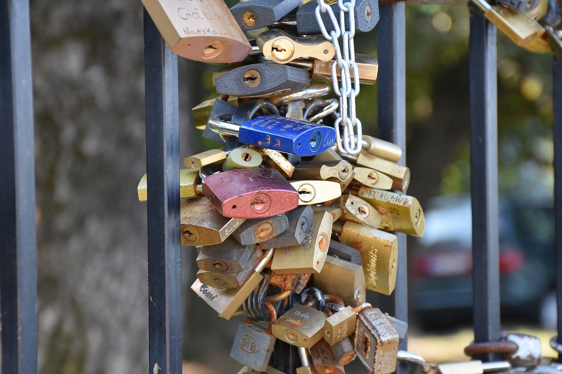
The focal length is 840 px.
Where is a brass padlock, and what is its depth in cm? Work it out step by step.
Position in the image: (232, 295)
Edge pixels: (208, 304), (272, 255)
Span in the image = √((272 - 208)² + (304 - 255)²) = 81 px
Actual span ≈ 3.9 cm
Depth = focal length × actual span / span in the image = 840 × 3.9 / 81 = 40.4 cm
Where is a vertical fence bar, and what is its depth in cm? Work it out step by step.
Position in the image: (483, 181)
Edge pixels: (483, 16), (486, 358)
Span in the image = √((486 - 483)² + (358 - 16)²) = 342 px
Actual span ≈ 19.9 cm
Depth = focal length × actual span / span in the image = 840 × 19.9 / 342 = 48.9 cm
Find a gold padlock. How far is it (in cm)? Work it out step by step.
Position in the image: (372, 254)
Edge pixels: (348, 220), (394, 286)
Span in the image = √((394 - 348)² + (286 - 220)²) = 80 px
Actual span ≈ 4.1 cm
Depth = focal length × actual span / span in the image = 840 × 4.1 / 80 = 43.0 cm
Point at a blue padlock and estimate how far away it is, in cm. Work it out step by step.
Position in the image: (277, 133)
Edge pixels: (207, 124), (334, 141)
Span in the image = √((334 - 207)² + (141 - 124)²) = 128 px
Actual span ≈ 5.8 cm
Depth = focal length × actual span / span in the image = 840 × 5.8 / 128 = 38.1 cm
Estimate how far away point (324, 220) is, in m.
0.41
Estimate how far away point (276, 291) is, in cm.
42.3
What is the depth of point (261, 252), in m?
0.40
